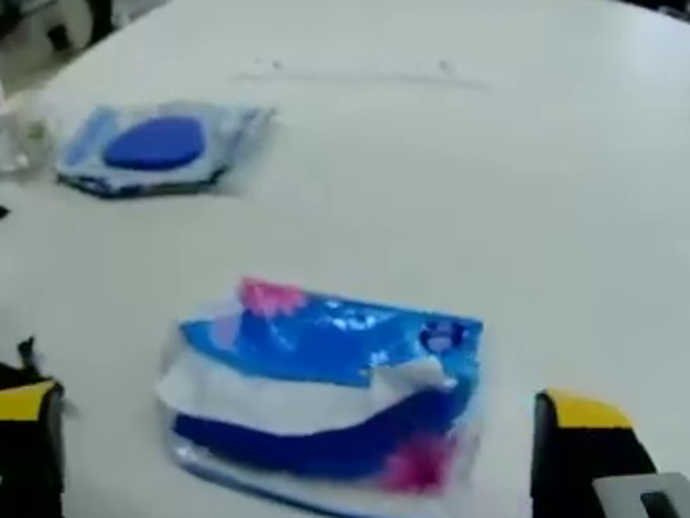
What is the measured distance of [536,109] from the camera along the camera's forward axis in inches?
13.56

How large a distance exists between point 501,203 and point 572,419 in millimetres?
208

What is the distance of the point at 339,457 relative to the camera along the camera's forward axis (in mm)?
153

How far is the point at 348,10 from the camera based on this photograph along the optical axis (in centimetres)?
58.2

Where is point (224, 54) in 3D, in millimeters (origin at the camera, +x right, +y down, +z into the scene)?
(-163, -285, 496)

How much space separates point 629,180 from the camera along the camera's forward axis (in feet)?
0.90

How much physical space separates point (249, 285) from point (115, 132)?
0.887 feet

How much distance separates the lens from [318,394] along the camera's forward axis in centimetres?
15.1

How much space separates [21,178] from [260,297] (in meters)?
0.36

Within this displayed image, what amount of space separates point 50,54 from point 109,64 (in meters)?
4.20

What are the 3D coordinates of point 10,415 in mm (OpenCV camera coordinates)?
(-76, 40, 66)

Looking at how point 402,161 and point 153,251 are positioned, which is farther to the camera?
point 402,161

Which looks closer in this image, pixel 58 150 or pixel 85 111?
pixel 58 150

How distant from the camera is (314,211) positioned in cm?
27.5

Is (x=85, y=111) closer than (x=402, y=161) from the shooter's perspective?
No

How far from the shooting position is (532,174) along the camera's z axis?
0.936ft

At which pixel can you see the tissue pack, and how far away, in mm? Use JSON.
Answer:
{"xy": [322, 398], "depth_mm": 148}

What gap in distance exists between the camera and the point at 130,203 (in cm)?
29.6
